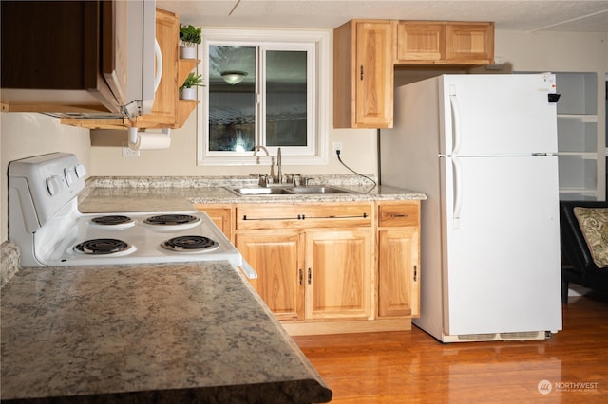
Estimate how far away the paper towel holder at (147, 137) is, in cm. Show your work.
Edge pixels: (128, 138), (171, 140)
True span: about 24.9 cm
Apparent span = sqrt((171 - 128)^2 + (140 - 138)^2) = 43 px
Focal length: about 650 px
Depth = focal length * true span / apparent span = 650 * 24.9 / 43 = 376.4 cm
